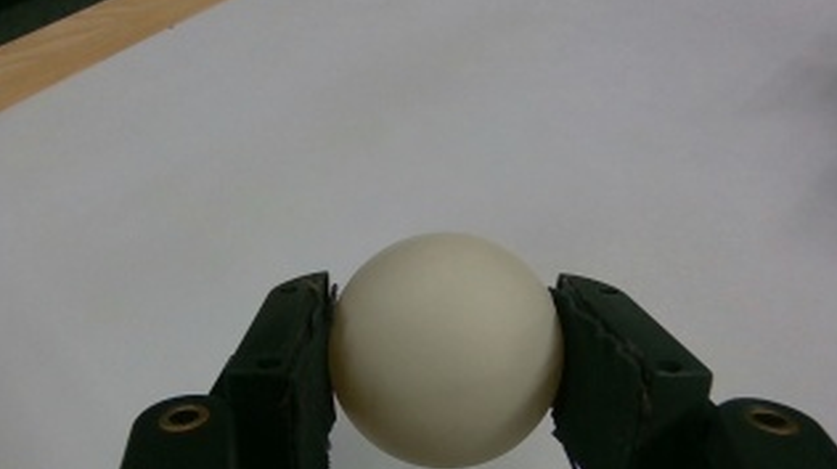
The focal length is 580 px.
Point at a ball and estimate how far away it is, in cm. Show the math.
Pixel: (446, 327)
Opposite edges: (329, 351), (562, 351)
Size in the image = 562 - 329 = 233 px
True size: about 3.3 cm
Depth = focal length * true size / size in the image = 580 * 3.3 / 233 = 8.2 cm
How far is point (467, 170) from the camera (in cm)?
29.0
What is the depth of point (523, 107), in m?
0.317
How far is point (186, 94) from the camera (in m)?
0.323
